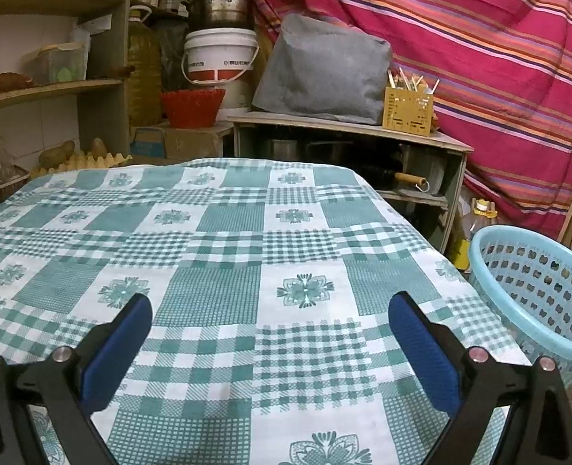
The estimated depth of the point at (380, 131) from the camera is 75.5 cm.
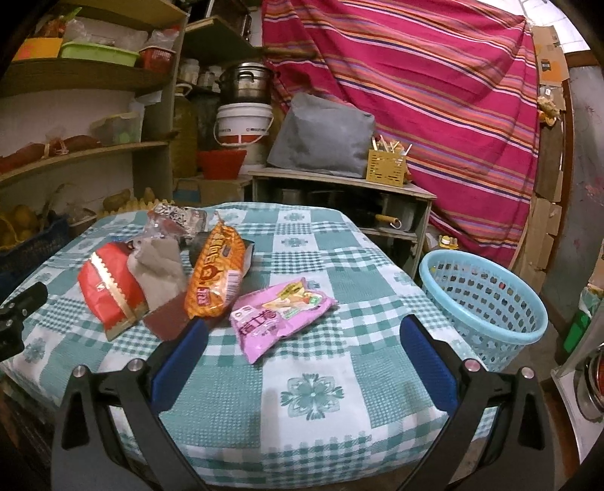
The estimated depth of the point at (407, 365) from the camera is 17.9 cm.
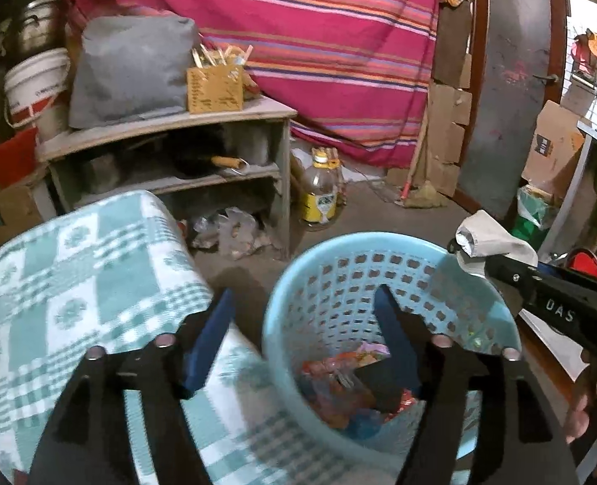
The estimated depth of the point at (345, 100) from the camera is 104.5 cm.
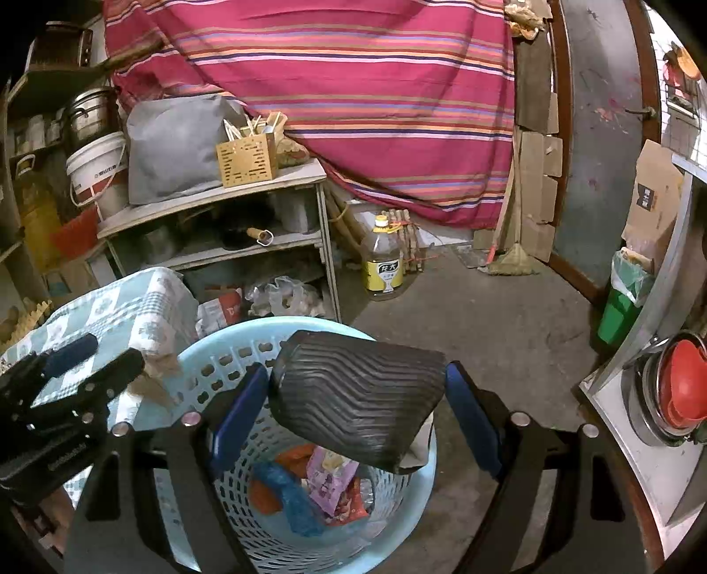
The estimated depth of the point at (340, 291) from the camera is 116.1 cm.
